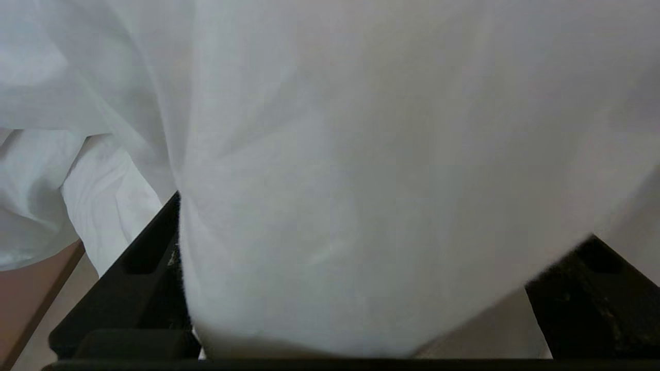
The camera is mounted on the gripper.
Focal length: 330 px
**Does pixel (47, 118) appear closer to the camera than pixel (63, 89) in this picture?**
no

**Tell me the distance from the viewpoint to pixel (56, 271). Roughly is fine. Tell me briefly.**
Around 137 cm.

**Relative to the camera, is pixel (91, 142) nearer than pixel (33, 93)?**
no

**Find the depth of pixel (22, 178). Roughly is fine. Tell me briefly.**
Around 49 cm.

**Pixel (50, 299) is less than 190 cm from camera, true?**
yes

